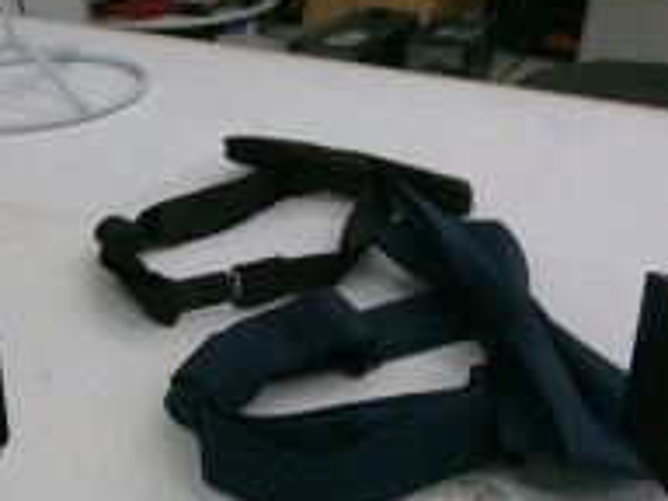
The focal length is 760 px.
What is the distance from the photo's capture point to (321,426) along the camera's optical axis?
0.553 feet

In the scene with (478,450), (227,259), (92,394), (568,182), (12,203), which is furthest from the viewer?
(568,182)

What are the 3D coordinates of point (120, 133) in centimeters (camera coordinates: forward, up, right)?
(36.5, 5.8, -10.6)

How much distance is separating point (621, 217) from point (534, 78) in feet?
3.163

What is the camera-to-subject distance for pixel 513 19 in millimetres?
2819

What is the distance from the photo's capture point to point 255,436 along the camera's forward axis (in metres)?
0.159

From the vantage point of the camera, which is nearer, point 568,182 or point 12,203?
point 12,203

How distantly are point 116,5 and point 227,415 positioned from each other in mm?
3031

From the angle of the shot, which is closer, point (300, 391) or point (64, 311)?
point (300, 391)

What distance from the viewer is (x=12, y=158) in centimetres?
33.6

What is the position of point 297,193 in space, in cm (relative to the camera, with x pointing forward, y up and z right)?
(30.5, 2.3, -1.6)

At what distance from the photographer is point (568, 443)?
160 mm

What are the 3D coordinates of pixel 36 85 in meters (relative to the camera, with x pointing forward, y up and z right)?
(0.431, 0.098, -0.176)

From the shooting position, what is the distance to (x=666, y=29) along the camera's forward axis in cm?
176.7

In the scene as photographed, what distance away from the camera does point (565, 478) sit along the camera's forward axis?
7.10 inches

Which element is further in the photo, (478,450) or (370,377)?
(370,377)

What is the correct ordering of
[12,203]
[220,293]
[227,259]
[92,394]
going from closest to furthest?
1. [92,394]
2. [220,293]
3. [227,259]
4. [12,203]

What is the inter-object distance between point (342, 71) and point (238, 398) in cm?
31.5

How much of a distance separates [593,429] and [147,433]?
10.3 cm

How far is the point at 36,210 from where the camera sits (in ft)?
0.950

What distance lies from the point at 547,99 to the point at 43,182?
0.856 ft

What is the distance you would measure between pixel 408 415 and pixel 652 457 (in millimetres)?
78

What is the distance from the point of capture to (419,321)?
224 mm
